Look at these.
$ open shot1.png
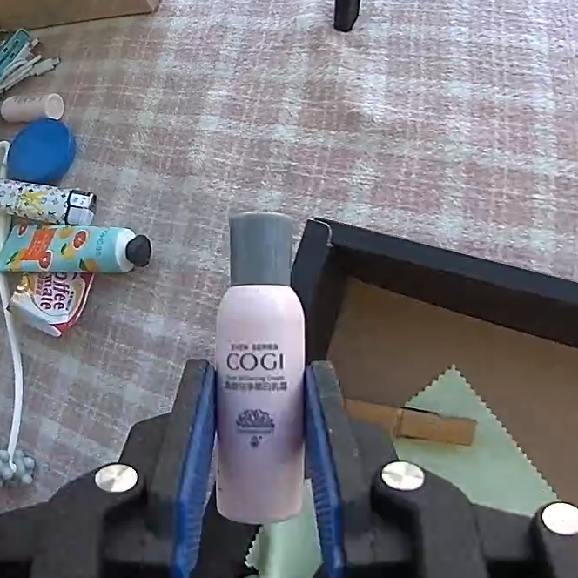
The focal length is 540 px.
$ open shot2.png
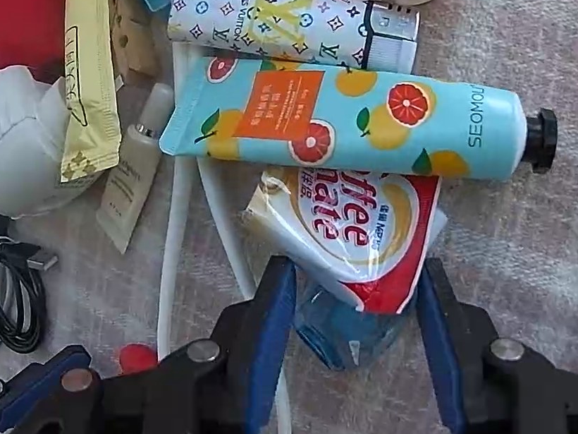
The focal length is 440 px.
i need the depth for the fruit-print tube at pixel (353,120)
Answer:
4.5 in
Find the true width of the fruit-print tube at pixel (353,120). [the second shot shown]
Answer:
1.1 in
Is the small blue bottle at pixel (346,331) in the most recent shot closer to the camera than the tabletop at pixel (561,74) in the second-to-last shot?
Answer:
Yes
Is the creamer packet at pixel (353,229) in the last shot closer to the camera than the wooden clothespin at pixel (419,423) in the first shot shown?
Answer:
Yes
